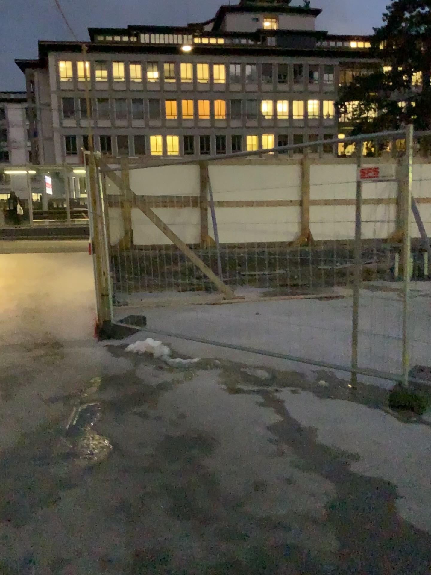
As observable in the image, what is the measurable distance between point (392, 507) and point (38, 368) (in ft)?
11.1

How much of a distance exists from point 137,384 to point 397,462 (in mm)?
2163

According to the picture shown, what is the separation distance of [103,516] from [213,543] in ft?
1.88

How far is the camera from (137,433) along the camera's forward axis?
10.4 feet

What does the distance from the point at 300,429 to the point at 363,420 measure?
465mm

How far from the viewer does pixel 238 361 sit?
447 cm

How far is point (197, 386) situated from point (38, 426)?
1263 mm

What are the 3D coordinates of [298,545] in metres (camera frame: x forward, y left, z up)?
(2.09, -0.37, -1.16)

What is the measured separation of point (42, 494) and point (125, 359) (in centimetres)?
218

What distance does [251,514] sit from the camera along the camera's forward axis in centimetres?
230

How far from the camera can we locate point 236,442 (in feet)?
9.84

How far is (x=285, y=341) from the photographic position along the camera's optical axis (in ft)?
15.4

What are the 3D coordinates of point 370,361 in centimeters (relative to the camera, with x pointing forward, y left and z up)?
(387, -127, -65)

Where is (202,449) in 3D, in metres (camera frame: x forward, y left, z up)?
(2.93, 0.08, -1.03)

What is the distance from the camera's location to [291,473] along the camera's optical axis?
2.63 metres

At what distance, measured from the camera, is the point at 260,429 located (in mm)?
3168

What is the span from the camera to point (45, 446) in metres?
3.03

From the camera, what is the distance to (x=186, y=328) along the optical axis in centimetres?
495
